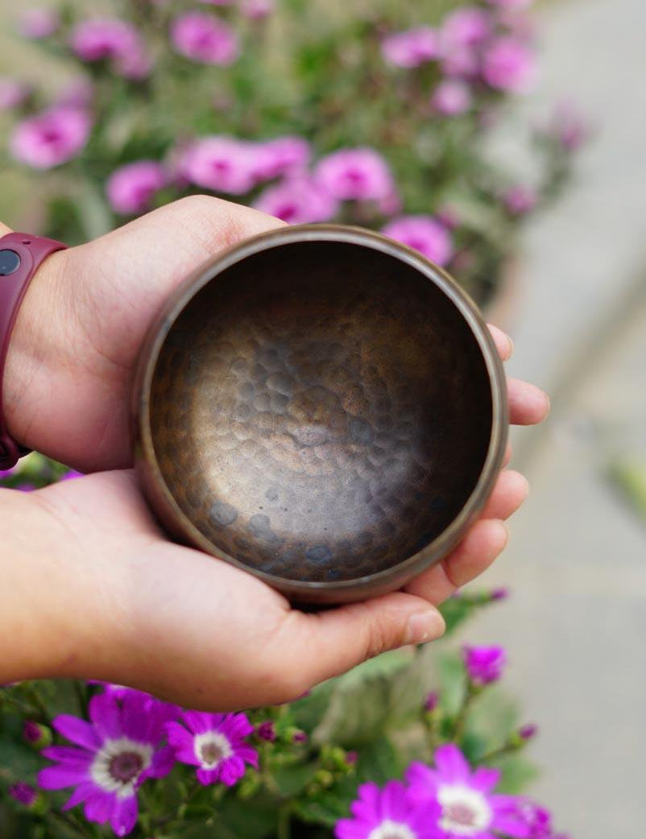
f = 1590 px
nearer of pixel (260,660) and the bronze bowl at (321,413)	pixel (260,660)
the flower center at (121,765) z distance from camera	54.6 cm
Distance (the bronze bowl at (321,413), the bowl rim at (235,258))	7.9 cm
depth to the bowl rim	56.7 cm
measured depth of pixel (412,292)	59.1 cm
